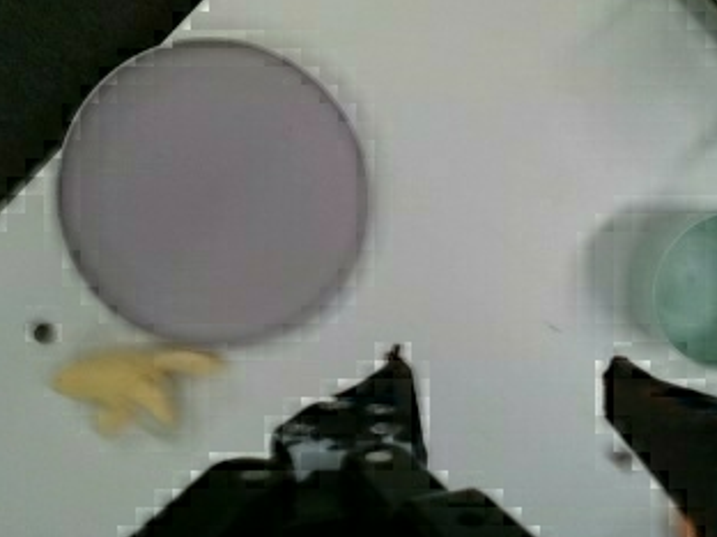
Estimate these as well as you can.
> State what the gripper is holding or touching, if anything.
The gripper does not appear to be holding anything, as its fingers are open with only bare table between them.
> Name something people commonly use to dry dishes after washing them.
A tea towel
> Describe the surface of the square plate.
The plate is round rather than square, and its surface is a plain, greyish lilac with nothing on it.
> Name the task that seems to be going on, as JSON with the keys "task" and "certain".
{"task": "possibly moving one of the objects on the table, such as picking up the yellow item and placing it on the round plate", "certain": false}
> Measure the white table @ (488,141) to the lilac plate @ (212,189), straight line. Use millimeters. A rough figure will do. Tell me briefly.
~217 mm
